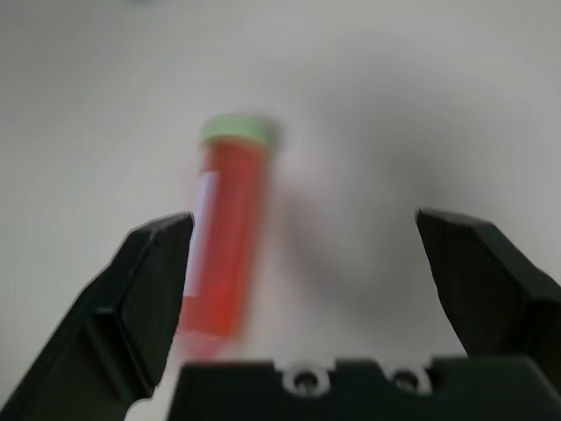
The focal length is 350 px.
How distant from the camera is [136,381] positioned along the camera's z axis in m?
0.067

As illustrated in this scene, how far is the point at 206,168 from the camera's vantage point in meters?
0.163

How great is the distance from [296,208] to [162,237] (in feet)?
0.322

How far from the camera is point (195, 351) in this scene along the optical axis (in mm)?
144

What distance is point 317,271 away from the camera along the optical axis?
6.30 inches

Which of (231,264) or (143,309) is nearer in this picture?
(143,309)

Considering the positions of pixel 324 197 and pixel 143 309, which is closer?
pixel 143 309

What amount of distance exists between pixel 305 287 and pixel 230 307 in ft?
0.114

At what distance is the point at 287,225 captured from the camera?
16.7 centimetres

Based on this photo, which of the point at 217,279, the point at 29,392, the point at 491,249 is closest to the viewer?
the point at 29,392

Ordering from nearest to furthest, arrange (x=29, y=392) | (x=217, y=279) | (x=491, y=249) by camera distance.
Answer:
(x=29, y=392)
(x=491, y=249)
(x=217, y=279)

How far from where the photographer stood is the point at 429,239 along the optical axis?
95 millimetres

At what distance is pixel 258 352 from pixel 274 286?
0.029 m

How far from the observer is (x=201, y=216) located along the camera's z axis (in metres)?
0.156

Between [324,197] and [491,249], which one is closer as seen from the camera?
[491,249]

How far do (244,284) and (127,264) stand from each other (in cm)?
9.4

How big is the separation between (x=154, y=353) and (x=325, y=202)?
0.375ft

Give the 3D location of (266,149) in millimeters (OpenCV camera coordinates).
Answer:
(-5, -31, 177)

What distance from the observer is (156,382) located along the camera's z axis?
7.2 centimetres

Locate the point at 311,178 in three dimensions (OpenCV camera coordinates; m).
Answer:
(0.017, -0.016, 0.172)

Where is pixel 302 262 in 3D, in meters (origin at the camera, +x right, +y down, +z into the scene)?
(0.012, 0.025, 0.162)

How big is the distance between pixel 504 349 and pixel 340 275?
94 mm

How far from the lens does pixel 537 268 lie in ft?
0.209
